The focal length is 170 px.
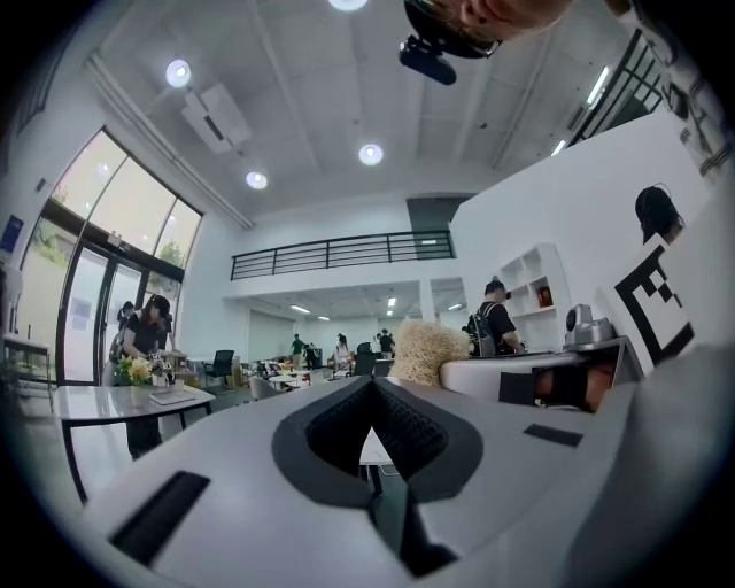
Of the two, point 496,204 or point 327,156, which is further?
point 327,156

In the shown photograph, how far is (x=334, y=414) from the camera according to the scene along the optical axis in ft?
0.24

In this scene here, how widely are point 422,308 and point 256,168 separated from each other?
18.011ft

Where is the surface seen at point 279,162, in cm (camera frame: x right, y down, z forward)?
(-232.3, -333.9, 356.6)

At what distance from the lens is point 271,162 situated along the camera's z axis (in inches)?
137.65

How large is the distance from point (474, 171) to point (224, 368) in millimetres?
8579

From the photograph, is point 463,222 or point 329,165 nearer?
point 463,222

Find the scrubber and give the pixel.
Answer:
[427,351]

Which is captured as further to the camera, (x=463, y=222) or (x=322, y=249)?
(x=322, y=249)

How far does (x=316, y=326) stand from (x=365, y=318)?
194.2 centimetres

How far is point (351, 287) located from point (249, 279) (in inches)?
111.36

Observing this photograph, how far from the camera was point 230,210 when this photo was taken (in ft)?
12.77

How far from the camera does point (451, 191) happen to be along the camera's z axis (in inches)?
165.73

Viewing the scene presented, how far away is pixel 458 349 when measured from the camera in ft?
0.48

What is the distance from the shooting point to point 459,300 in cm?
510.1

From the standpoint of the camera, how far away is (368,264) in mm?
4046

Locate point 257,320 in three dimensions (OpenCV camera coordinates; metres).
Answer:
(-3.803, 1.002, 5.261)

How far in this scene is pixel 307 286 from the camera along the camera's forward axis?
3.98 meters
